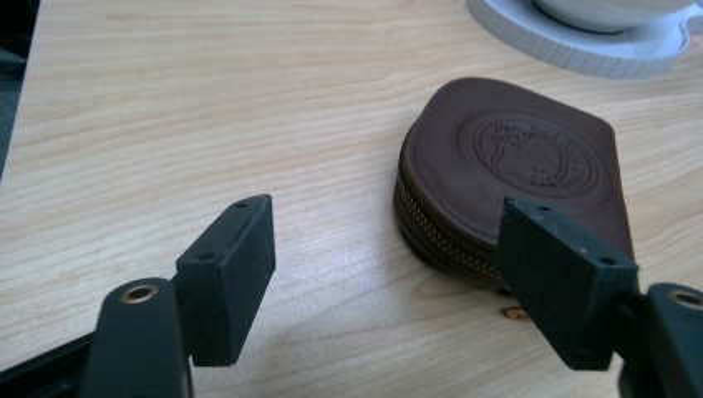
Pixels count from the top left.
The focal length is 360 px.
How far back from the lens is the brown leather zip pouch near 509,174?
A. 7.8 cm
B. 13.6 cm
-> B
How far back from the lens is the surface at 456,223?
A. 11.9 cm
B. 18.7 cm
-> A
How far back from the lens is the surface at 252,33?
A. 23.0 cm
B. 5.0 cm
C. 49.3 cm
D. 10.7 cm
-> A
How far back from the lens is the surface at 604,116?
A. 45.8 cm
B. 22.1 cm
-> B
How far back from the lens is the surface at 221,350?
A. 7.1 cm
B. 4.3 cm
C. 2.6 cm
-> A
